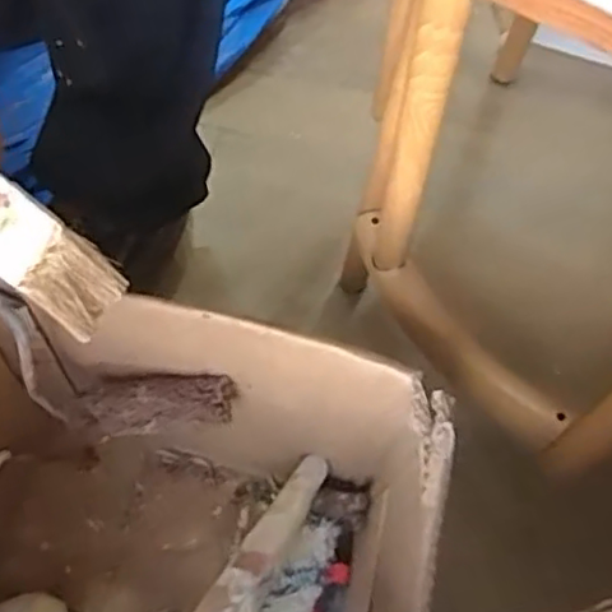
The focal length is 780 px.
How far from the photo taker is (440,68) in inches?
15.44

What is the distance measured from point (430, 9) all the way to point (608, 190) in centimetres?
51.1

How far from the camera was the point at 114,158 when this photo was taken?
538 mm

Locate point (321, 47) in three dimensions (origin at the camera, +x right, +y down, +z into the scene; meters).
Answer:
(0.015, -0.281, 0.844)

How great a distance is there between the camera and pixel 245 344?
1.439 feet

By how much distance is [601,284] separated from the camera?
2.506 feet

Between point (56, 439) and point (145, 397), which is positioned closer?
point (145, 397)

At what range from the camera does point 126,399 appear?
48.1cm

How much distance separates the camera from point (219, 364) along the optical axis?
468 millimetres

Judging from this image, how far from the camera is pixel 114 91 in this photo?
0.52 meters

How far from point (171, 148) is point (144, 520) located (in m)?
0.29

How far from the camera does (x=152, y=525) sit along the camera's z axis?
60.9 centimetres

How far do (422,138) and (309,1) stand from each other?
53.3cm

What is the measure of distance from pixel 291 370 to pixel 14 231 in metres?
0.18

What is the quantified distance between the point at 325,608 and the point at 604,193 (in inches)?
20.01

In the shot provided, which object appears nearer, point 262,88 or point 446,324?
point 446,324

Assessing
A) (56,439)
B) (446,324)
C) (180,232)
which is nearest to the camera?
(446,324)

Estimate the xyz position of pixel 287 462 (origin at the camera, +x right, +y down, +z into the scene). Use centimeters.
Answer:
(-1.5, 11.8, 59.1)

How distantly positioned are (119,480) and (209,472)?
7.4 cm

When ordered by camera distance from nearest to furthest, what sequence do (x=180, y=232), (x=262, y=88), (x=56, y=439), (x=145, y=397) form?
(x=145, y=397)
(x=56, y=439)
(x=180, y=232)
(x=262, y=88)

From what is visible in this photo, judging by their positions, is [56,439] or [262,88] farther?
[262,88]

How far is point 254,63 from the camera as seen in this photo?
0.83 metres

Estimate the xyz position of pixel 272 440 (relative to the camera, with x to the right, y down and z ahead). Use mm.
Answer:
(-26, 97, 561)
